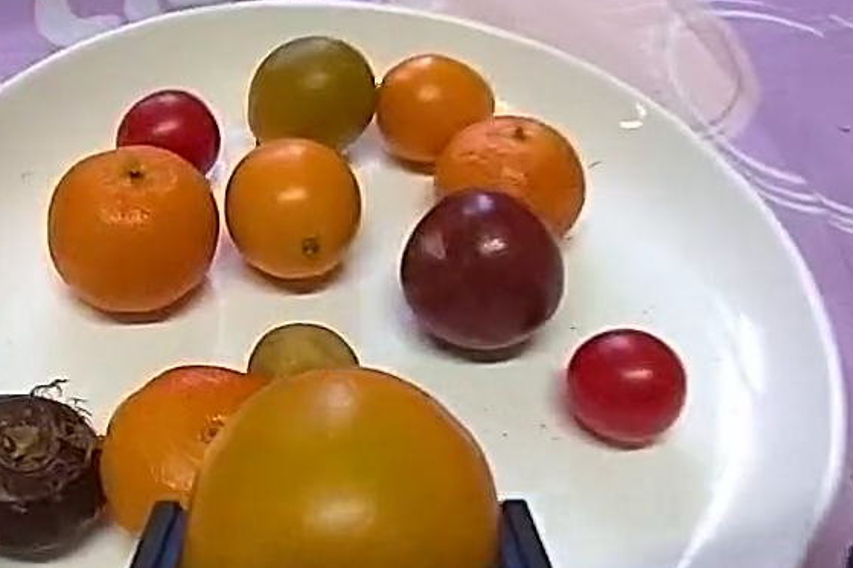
Which direction should the orange-yellow tomato located at (335,527) be pushed, away from the camera or toward the camera, so it ends up the same distance from the lens as the dark plum located at (480,273)?
Away from the camera

In a camera coordinate system whose z axis points into the scene, would the orange-yellow tomato located at (335,527) sit at a higher z than the dark plum located at (480,273)?
No

If you cut the picture in two and binned the half without the part of the white plate located at (731,501), which half, left or right, did you bin?
Left

Scanning the photo from the right edge inward, does the dark plum located at (480,273) show up later than the orange-yellow tomato located at (335,527)?
No

Someone named the side of the dark plum located at (480,273) that the orange-yellow tomato located at (335,527) is on and got it wrong. Which side did they name, left or right?
Right

With x increasing rightward, is the step dx from the white plate located at (731,501) to the image centre positive?
No

